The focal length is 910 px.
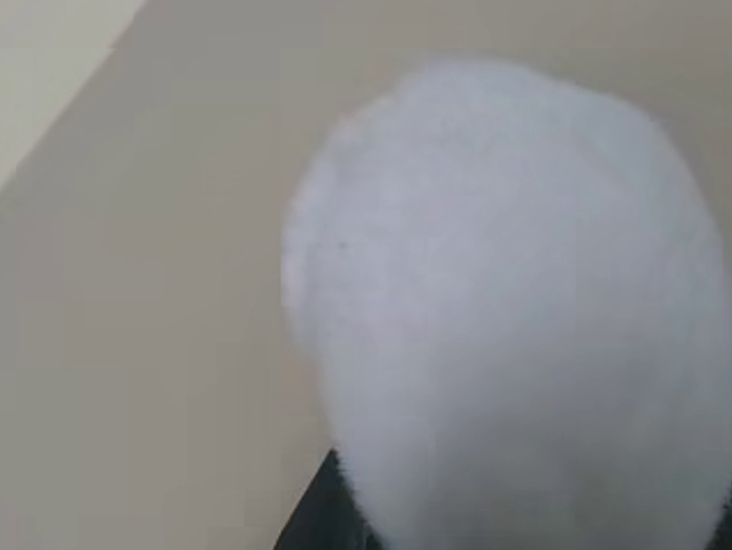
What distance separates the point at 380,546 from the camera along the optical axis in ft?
0.210

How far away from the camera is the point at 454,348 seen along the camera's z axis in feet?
0.223

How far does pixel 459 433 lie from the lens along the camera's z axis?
0.216 ft

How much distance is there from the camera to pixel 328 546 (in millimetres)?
64

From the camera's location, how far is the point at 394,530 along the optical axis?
6.5 cm

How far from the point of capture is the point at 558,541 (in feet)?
0.202

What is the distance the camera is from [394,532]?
6.5cm

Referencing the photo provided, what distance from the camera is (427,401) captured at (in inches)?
2.66

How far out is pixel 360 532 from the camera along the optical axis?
0.212 ft
